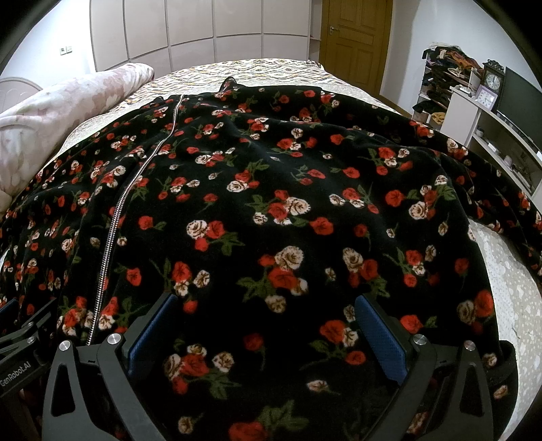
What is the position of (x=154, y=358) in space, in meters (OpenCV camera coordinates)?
(-0.048, 0.054, 0.068)

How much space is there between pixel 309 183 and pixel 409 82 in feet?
9.588

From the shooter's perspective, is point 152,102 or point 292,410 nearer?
point 292,410

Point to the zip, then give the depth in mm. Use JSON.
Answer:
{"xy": [112, 231], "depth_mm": 126}

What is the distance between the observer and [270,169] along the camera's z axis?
15.9 cm

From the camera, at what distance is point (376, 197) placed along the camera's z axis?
142mm

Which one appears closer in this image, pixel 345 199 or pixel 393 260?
pixel 393 260

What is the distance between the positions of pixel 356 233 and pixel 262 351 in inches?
3.51

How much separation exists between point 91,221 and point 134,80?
1005 millimetres

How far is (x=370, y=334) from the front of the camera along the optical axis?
0.265 feet

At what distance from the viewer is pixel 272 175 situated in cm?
15.5

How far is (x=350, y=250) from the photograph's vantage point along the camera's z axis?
4.71 inches

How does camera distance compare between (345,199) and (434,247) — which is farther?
(345,199)

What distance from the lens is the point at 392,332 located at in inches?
2.60

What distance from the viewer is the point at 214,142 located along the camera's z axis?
19.6 cm

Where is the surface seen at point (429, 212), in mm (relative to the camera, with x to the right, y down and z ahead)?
(111, -14, 110)

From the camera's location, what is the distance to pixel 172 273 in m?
0.112

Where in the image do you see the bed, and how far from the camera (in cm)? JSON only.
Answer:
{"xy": [244, 73], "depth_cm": 62.6}

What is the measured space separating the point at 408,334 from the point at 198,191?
0.159 m

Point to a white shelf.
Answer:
[474,112]

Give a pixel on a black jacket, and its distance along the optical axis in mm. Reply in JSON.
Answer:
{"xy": [271, 189], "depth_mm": 148}
